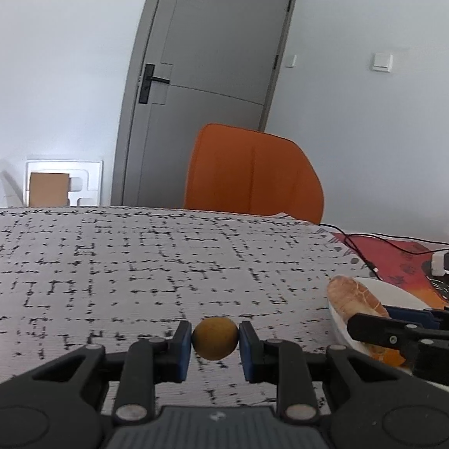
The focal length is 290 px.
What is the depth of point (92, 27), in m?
1.051
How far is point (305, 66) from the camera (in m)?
1.281
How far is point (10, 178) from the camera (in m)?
1.316
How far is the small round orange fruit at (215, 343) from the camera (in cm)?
14.5
